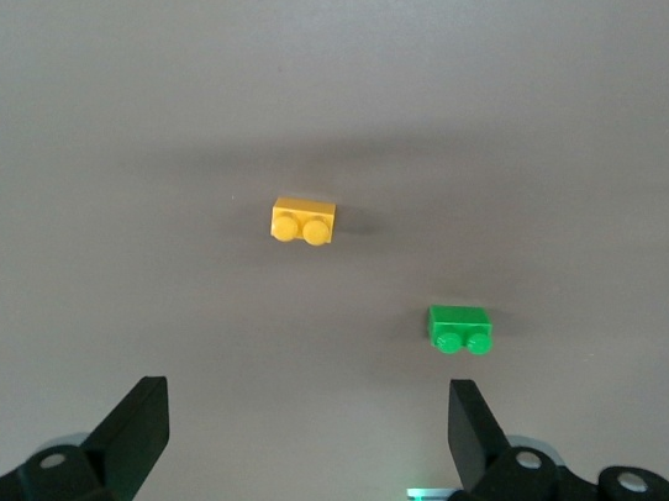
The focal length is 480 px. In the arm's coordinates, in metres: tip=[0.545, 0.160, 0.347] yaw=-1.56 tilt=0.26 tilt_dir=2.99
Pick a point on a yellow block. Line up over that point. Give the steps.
Yellow block: at (305, 220)
Spot straight below the gripper: (344, 152)
Offset right in the image ≈ -0.040 m
Offset up in the image ≈ -0.061 m
Image right, in the arm's axes = (cos(yaw), sin(yaw)) = (cos(-1.56), sin(-1.56)) = (0.011, -1.000)
Image up, in the arm's axes = (-sin(yaw), cos(yaw)) = (1.000, 0.011)
Move = offset right * image right + offset up * image up = -0.040 * (0.011, -1.000) + (-0.061) * (1.000, 0.011) = (-0.061, 0.039) m
Target = tip + move = (0.545, 0.160) + (-0.061, 0.039) = (0.484, 0.199) m
Distance to move = sqrt((-0.061)^2 + 0.039^2) = 0.072 m
Lined up to begin with (within 0.02 m)? 0.072 >= 0.02, so no
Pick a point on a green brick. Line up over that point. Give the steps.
Green brick: at (456, 327)
Spot straight below the gripper: (344, 152)
Offset right in the image ≈ 0.119 m
Offset up in the image ≈ -0.186 m
Image right, in the arm's axes = (cos(yaw), sin(yaw)) = (cos(-1.56), sin(-1.56)) = (0.011, -1.000)
Image up, in the arm's axes = (-sin(yaw), cos(yaw)) = (1.000, 0.011)
Move = offset right * image right + offset up * image up = 0.119 * (0.011, -1.000) + (-0.186) * (1.000, 0.011) = (-0.185, -0.121) m
Target = tip + move = (0.545, 0.160) + (-0.185, -0.121) = (0.360, 0.039) m
Distance to move = sqrt((-0.185)^2 + (-0.121)^2) = 0.221 m
Lined up to begin with (within 0.02 m)? 0.221 >= 0.02, so no
